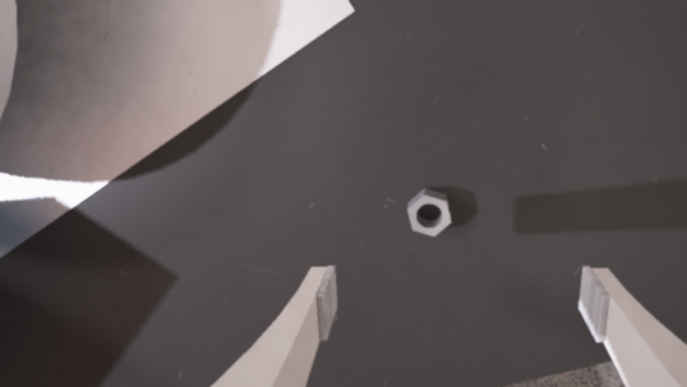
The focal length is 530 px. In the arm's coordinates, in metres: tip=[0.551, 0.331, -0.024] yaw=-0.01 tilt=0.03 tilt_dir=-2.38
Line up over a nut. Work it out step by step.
Nut: pixel (429, 225)
Spot straight below the gripper: (453, 226)
Offset right in the image ≈ -0.010 m
Offset up in the image ≈ 0.003 m
Image right, in the arm's axes = (cos(yaw), sin(yaw)) = (cos(-0.01), sin(-0.01)) = (1.000, -0.010)
Image up, in the arm's axes = (-sin(yaw), cos(yaw)) = (0.010, 1.000)
Move = offset right × image right + offset up × image up = -0.010 × (1.000, -0.010) + 0.003 × (0.010, 1.000) = (-0.010, 0.003) m
New position = tip + move = (0.551, 0.331) + (-0.010, 0.003) = (0.541, 0.334) m
Distance to move = √((-0.010)² + 0.003²) = 0.010 m
Lined up to begin with (within 0.02 m)? 0.010 < 0.02, so yes
